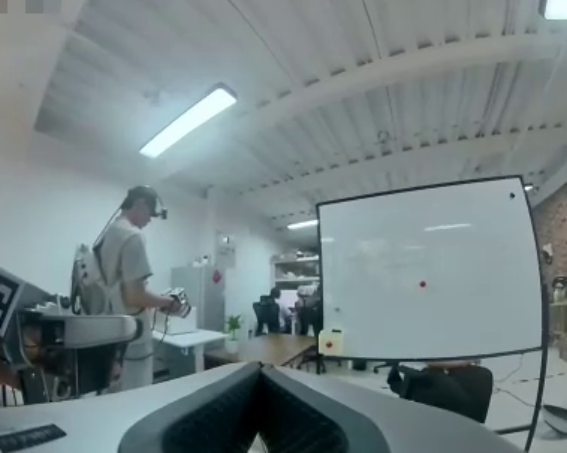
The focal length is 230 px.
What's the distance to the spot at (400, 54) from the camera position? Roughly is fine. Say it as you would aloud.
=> six feet
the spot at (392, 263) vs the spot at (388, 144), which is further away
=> the spot at (388, 144)
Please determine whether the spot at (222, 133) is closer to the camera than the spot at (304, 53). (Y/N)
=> N
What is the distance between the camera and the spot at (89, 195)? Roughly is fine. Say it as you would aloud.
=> seven feet
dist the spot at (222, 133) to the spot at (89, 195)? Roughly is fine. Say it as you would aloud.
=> six feet
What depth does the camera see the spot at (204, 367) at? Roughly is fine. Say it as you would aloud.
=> seven feet
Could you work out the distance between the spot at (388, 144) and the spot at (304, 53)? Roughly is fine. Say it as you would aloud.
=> six feet
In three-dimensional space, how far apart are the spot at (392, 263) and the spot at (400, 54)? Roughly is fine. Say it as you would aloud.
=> six feet
